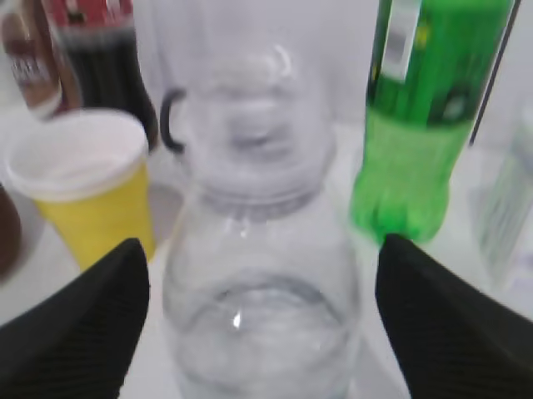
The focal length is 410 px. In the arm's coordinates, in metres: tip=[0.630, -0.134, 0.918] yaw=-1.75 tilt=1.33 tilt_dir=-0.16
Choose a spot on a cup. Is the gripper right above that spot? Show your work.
Cup: pixel (102, 191)
Where the gripper would land: (276, 389)
Error right in the image ≈ -0.073 m
Error up in the image ≈ 0.067 m
Image right, in the arm's axes = (cos(yaw), sin(yaw)) = (cos(-1.75), sin(-1.75)) = (-0.178, -0.984)
Image up, in the arm's axes = (-sin(yaw), cos(yaw)) = (0.984, -0.178)
Move = error right * image right + error up * image up = -0.073 * (-0.178, -0.984) + 0.067 * (0.984, -0.178) = (0.079, 0.060) m
New position = tip + move = (0.630, -0.134) + (0.079, 0.060) = (0.709, -0.074) m
Distance to move = sqrt(0.079^2 + 0.060^2) = 0.099 m
Lined up (within 0.02 m)? 0.099 >= 0.02, so no
